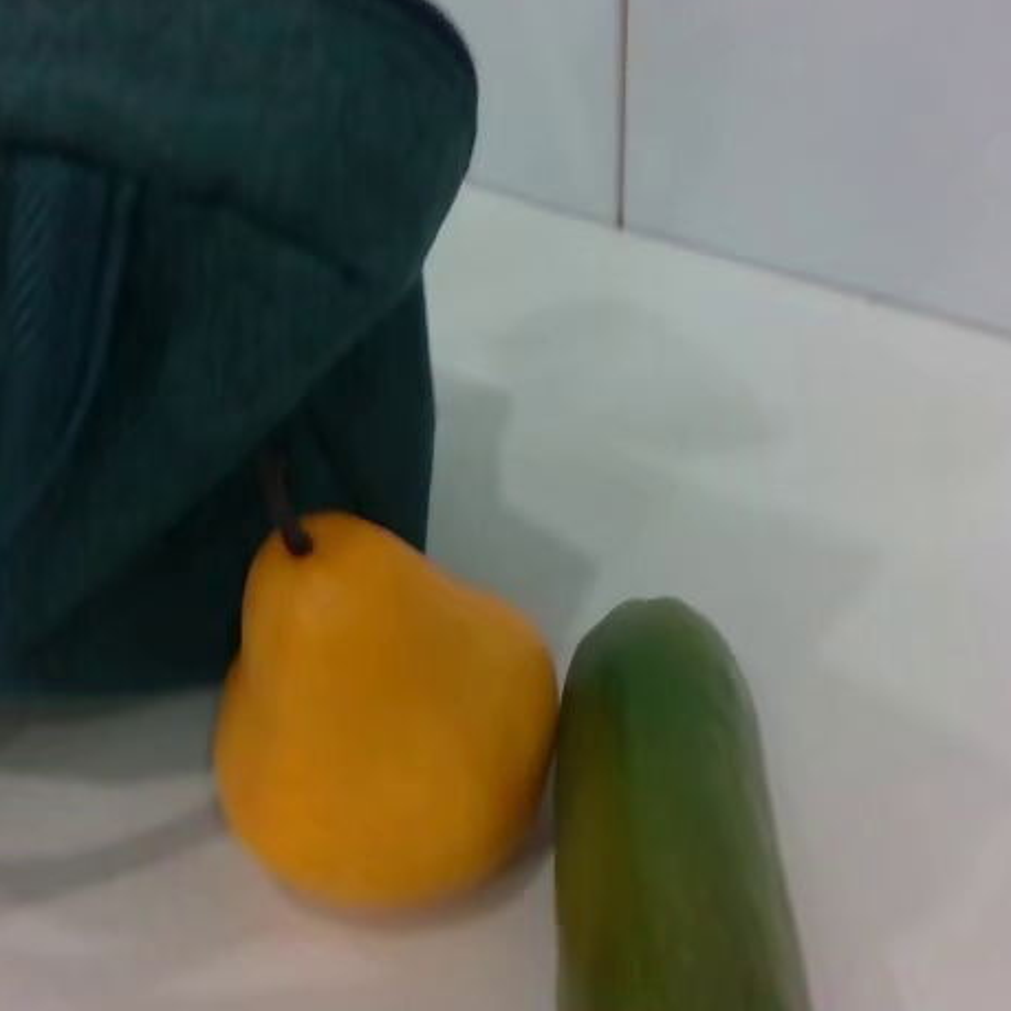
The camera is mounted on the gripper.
(1) Width of the pear please. In mm, please. Format: JSON
Solution: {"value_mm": 65}
(2) Which is the far one, the bag or the pear? Format: JSON
Solution: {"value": "pear"}
